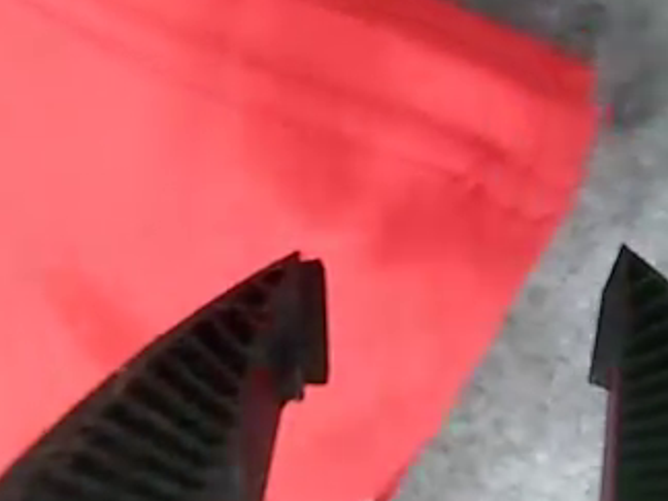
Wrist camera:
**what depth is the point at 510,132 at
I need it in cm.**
13.5 centimetres.

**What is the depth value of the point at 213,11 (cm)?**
14.5 centimetres.

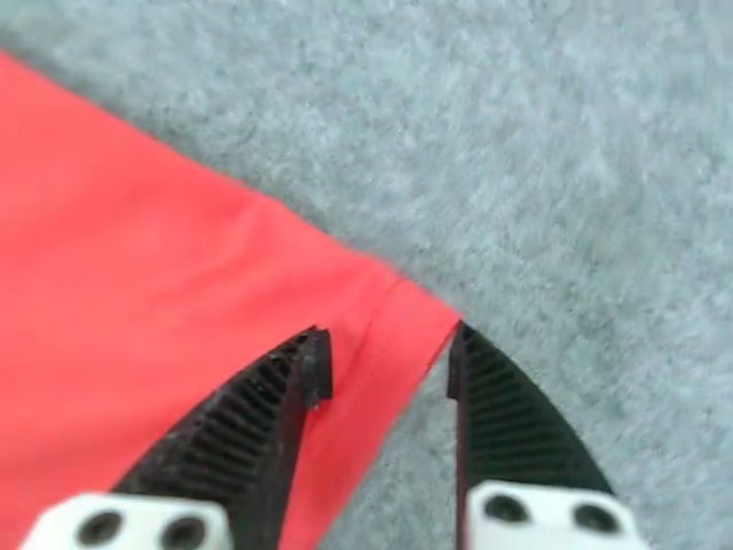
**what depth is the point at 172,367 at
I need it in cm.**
14.7 centimetres.

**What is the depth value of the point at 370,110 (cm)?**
15.9 centimetres.

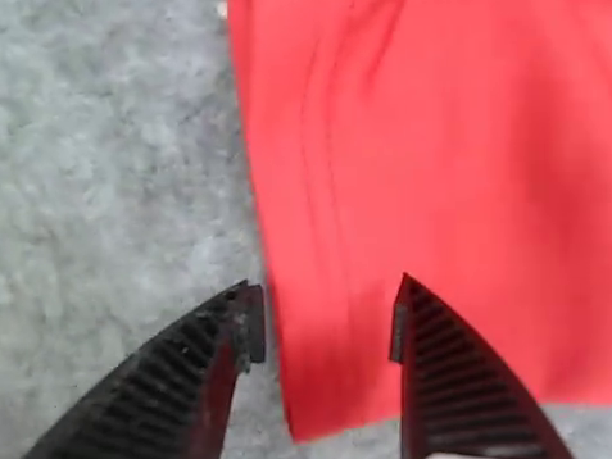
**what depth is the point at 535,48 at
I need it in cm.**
12.2 centimetres.

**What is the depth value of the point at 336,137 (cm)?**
12.8 centimetres.

